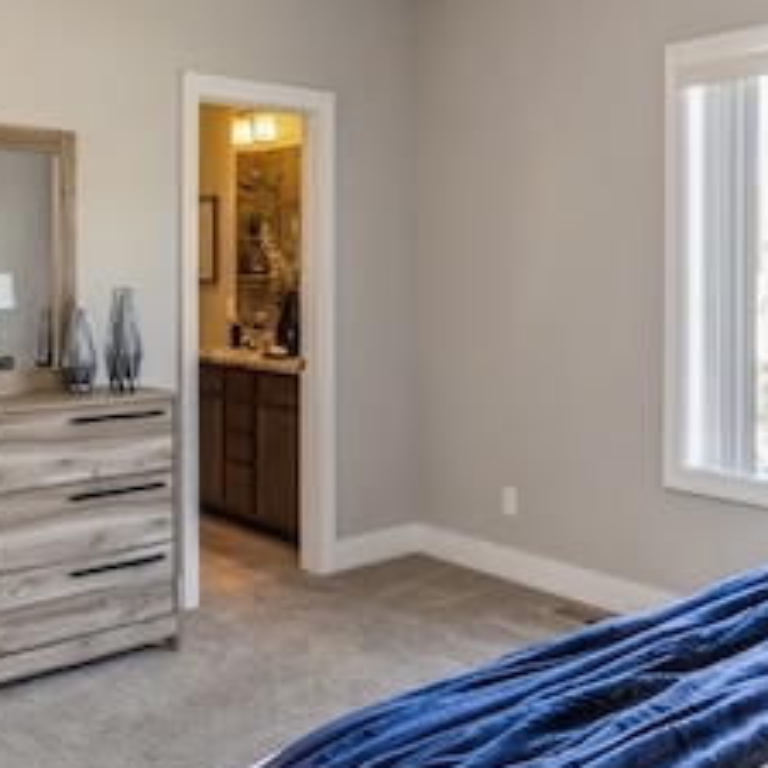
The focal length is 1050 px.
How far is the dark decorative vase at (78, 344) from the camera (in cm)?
378.9
